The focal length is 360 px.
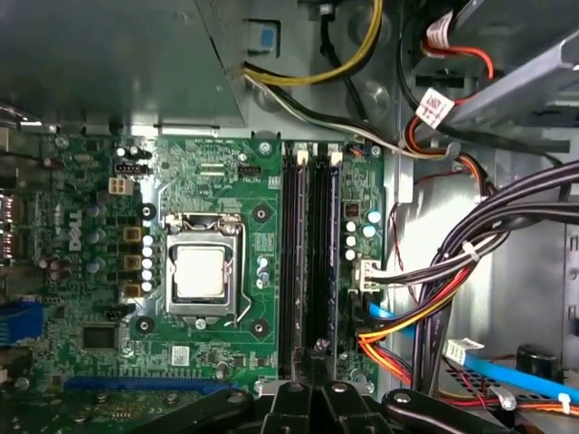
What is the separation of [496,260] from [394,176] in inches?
3.96

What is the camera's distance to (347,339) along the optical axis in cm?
23.8

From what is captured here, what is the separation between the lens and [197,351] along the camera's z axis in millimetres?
236

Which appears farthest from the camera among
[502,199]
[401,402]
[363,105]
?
[363,105]

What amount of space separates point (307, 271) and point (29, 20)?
18.0 centimetres

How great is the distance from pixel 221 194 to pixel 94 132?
97 mm

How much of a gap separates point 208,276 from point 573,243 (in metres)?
0.263

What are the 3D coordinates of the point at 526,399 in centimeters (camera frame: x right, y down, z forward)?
(12.8, 9.5, 19.0)

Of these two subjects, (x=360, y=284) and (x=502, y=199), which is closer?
(x=502, y=199)

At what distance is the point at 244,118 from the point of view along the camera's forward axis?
23.0 cm

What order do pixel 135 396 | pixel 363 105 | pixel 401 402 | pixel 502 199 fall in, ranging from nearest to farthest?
pixel 401 402 → pixel 502 199 → pixel 135 396 → pixel 363 105

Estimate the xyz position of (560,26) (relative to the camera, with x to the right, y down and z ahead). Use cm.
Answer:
(13.5, -9.7, 17.6)

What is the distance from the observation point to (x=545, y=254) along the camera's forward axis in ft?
0.862

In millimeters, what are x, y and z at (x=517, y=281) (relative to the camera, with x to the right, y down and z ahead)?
(169, 44, 262)

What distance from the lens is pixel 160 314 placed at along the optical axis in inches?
9.27

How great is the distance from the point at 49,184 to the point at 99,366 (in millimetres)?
124

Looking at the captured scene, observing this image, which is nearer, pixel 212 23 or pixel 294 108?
pixel 212 23

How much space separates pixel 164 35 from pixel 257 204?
13.0 centimetres

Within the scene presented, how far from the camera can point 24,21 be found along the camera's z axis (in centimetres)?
11.2

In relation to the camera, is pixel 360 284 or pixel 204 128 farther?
pixel 204 128

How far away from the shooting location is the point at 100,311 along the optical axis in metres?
0.234

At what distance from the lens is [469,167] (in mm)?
212

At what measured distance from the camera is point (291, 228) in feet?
0.760
